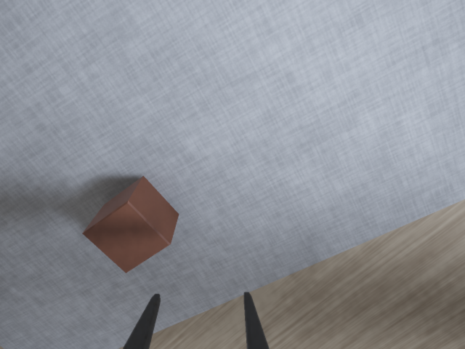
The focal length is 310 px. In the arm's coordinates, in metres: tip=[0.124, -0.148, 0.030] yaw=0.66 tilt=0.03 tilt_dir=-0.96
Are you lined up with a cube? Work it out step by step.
Cube: pixel (133, 225)
Where the gripper would land: (211, 197)
Error right in the picture ≈ -0.036 m
Error up in the picture ≈ 0.000 m
Picture right, in the arm's axes = (cos(yaw), sin(yaw)) = (cos(0.66), sin(0.66)) = (0.790, 0.613)
Picture up, in the arm's axes = (-sin(yaw), cos(yaw)) = (-0.613, 0.790)
Move = error right × picture right + error up × picture up = -0.036 × (0.790, 0.613) + 0.000 × (-0.613, 0.790) = (-0.028, -0.022) m
Goal = tip + move = (0.124, -0.148) + (-0.028, -0.022) = (0.096, -0.170) m
Distance to move = √((-0.028)² + (-0.022)²) = 0.036 m
Lined up (within 0.02 m)? 0.036 ≥ 0.02, so no
